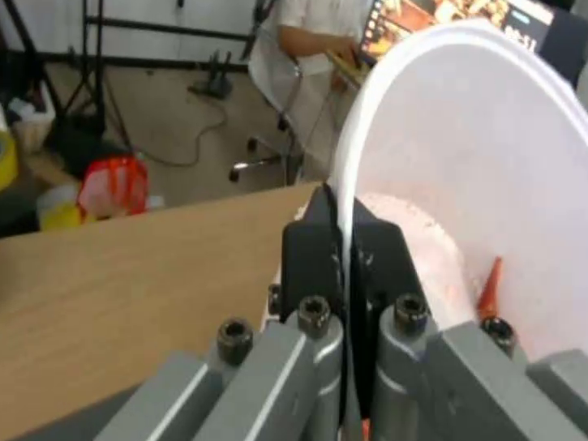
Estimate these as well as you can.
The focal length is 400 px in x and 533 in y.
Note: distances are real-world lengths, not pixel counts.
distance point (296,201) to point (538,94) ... 73 cm.
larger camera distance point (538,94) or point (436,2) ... Point (436,2).
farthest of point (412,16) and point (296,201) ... Point (412,16).
